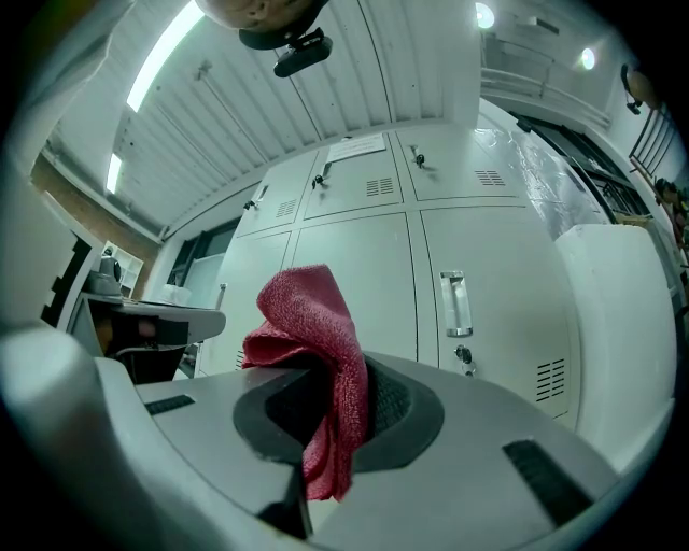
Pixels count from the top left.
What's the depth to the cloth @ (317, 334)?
Roughly 7.2 cm.

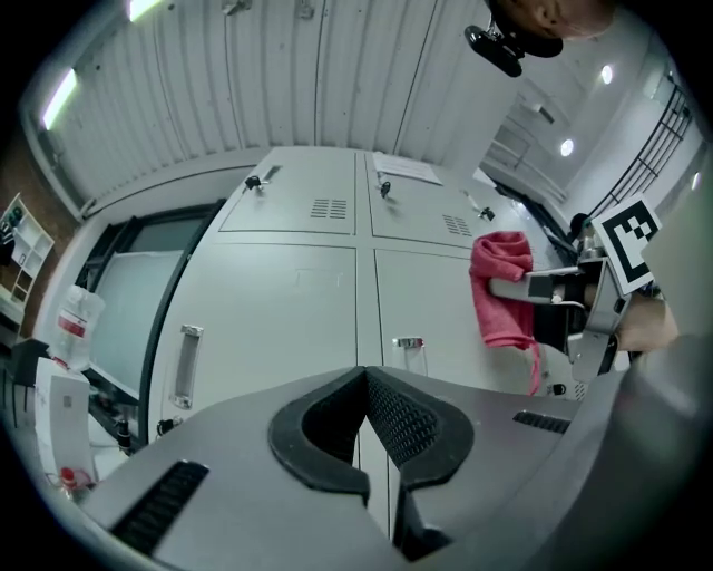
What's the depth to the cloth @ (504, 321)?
Roughly 14.2 cm.

